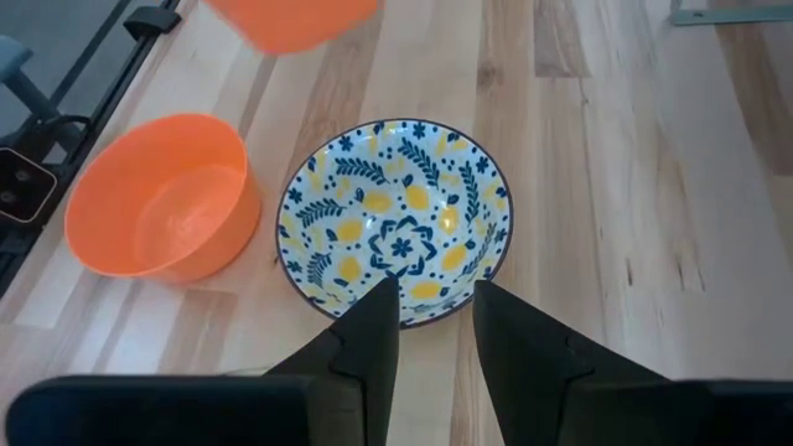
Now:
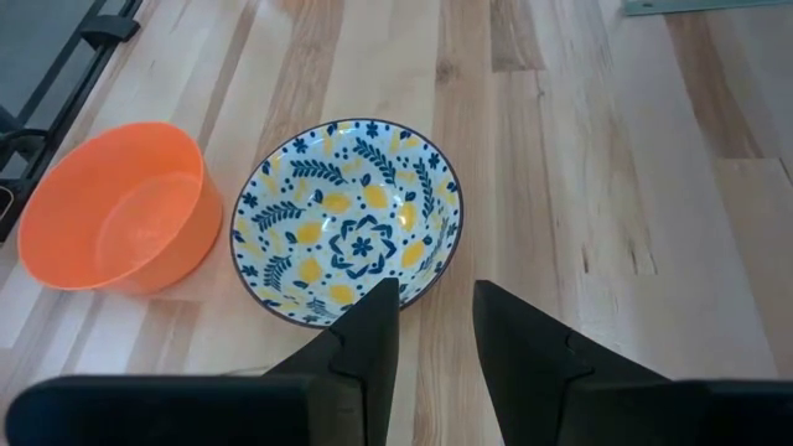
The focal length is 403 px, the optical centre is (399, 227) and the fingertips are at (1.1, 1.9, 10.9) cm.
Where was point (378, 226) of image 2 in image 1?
[418, 227]
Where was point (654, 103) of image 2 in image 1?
[704, 115]
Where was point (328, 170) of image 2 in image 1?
[371, 169]
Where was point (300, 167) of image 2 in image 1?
[344, 165]
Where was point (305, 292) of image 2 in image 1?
[345, 291]
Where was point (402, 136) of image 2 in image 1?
[449, 139]
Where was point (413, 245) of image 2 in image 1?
[454, 249]
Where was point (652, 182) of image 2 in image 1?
[701, 197]
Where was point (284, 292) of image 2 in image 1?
[326, 290]
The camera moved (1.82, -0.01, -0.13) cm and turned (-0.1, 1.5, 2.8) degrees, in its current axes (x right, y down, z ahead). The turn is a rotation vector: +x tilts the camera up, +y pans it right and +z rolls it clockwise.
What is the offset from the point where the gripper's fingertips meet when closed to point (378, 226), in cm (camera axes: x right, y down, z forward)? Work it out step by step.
Match in image 1: (418, 227)
Lens distortion: small
With the camera's turn undone = (418, 227) rotated by (0.1, -1.5, -2.8) degrees = (407, 226)
Disparity in x = 407 − 378 = 29 px
Pixels from centre = 407 − 399 = 8 px
Depth = (focal length × move right − pixels from centre × move ahead) / disparity = (403 × 1.82 − 8 × (-0.13)) / 29 = (733.46 − (-1.04)) / 29 = 734.5 / 29 = 25.3 cm
Right of the camera = (x − centre x) × depth / focal length = (378 − 399) × 25.3 / 403 = -1.3 cm
Down from the camera = (y − centre y) × depth / focal length = (226 − 227) × 25.3 / 403 = -0.1 cm
From the fingertips = (right, down, depth) − fingertips = (-1.3, -0.1, 25.3) − (1.1, 1.9, 10.9) = (-2.4, -2.0, 14.4) cm
Would the fingertips close on that exact spot? no
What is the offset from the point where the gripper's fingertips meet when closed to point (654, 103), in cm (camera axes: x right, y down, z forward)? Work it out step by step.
Match in image 1: (704, 115)
Lens distortion: small
With the camera's turn undone = (704, 115) rotated by (0.1, -1.5, -2.8) degrees = (682, 102)
Disparity in x = 682 − 654 = 28 px
Pixels from centre = 682 − 399 = 283 px
Depth = (focal length × move right − pixels from centre × move ahead) / disparity = (403 × 1.82 − 283 × (-0.13)) / 28 = (733.46 − (-36.79)) / 28 = 770.25 / 28 = 27.5 cm
Right of the camera ≈ 17.7 cm
Down from the camera ≈ -8.6 cm
From the fingertips = (right, down, depth) − fingertips = (17.7, -8.6, 27.5) − (1.1, 1.9, 10.9) = (16.6, -10.5, 16.6) cm
Would the fingertips close on that exact spot? no
